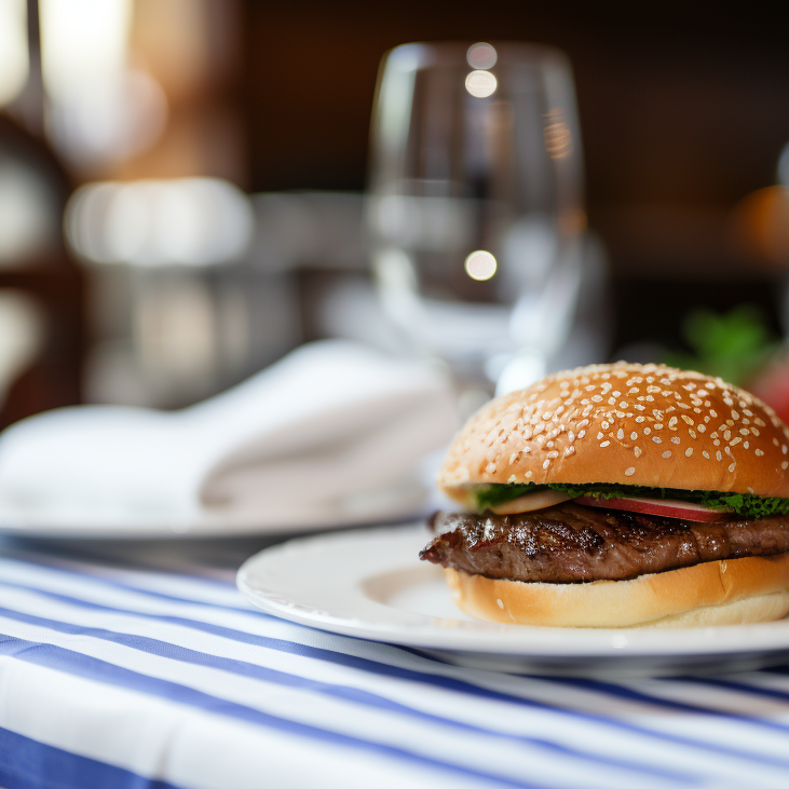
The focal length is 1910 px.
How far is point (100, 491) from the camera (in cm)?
69.5
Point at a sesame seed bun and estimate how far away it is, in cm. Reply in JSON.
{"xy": [639, 596], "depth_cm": 54.2}
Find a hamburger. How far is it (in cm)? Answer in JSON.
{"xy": [622, 504], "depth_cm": 56.2}
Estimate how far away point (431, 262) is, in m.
0.73
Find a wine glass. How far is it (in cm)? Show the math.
Position in the image: (477, 205)
Edge pixels: (467, 43), (490, 395)
Span in pixels = √((490 - 467)² + (395 - 43)²) = 353 px
Physical span ≈ 13.7 cm
Distance = focal length × physical span / span in pixels = 1910 × 13.7 / 353 = 74.1 cm
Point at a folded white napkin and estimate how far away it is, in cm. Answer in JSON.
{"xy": [236, 447], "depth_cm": 68.4}
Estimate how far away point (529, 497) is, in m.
0.57
